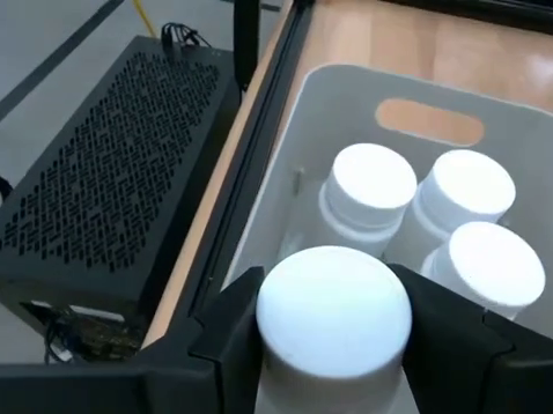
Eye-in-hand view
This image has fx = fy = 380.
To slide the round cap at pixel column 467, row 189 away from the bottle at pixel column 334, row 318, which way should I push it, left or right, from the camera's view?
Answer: right
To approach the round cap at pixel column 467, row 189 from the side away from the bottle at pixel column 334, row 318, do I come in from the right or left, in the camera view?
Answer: right
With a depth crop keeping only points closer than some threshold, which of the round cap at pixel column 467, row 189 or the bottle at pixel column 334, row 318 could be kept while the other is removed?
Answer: the bottle
